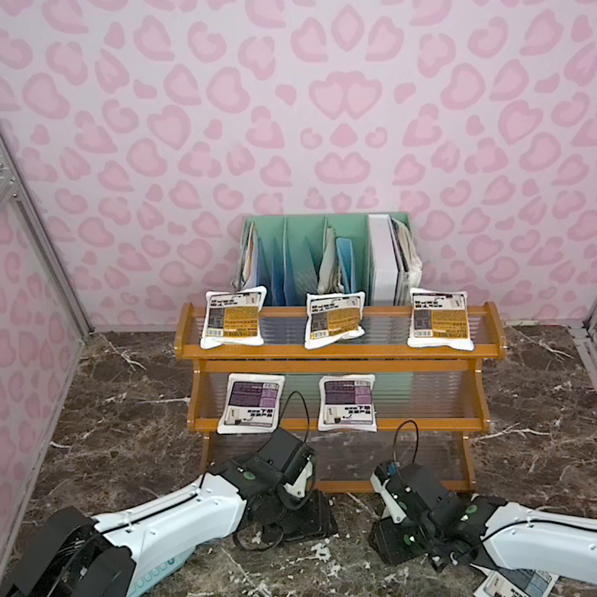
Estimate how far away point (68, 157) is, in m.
0.963
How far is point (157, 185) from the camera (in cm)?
101.3
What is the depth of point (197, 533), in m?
0.565
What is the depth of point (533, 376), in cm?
114.5
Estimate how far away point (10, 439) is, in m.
1.002
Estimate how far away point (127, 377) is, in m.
1.155
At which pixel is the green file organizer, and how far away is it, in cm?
(376, 255), 97.6 cm
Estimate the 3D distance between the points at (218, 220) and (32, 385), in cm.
50.1
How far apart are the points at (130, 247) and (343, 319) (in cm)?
56.5
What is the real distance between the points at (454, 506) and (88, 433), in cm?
72.7
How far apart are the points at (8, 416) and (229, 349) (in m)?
0.497
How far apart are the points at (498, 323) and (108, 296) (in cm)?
85.3
